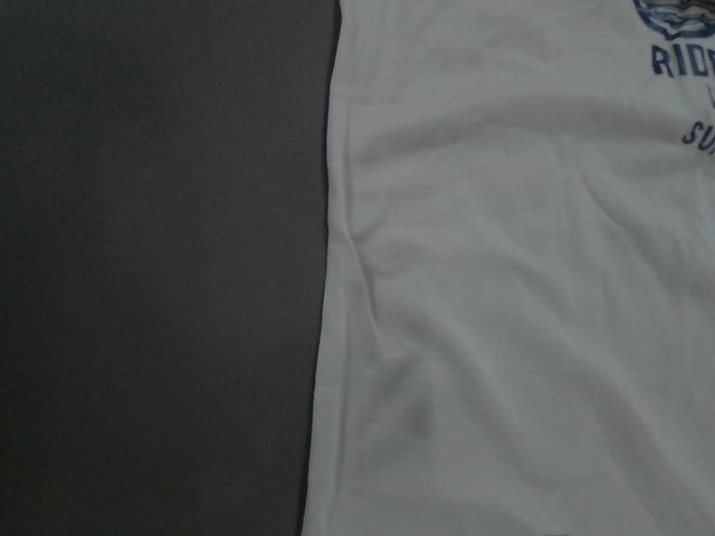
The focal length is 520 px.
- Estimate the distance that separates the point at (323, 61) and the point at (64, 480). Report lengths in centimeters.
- ~17.8 cm.
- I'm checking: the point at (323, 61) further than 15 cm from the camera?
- Yep.
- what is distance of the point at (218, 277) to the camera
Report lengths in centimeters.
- ~18.9 cm.
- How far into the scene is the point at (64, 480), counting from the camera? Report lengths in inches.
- ~6.9 in.
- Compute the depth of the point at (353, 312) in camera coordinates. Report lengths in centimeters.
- ~19.0 cm.
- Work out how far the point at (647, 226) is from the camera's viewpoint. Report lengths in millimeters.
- ~208 mm.
